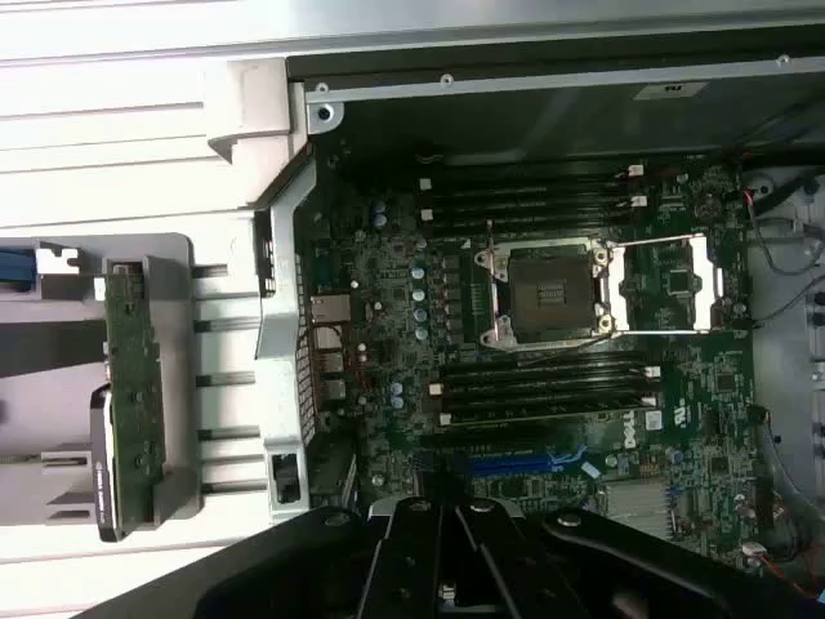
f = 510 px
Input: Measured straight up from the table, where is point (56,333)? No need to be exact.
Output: about 63 millimetres
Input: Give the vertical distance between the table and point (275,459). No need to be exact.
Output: about 169 millimetres
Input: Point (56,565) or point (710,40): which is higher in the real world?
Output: point (710,40)
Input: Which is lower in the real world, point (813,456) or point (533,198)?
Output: point (813,456)
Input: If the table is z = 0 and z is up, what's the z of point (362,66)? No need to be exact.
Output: about 170 millimetres
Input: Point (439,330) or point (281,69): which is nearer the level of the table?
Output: point (439,330)
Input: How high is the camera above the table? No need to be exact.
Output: about 371 millimetres
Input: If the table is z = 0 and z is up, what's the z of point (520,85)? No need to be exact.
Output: about 167 millimetres
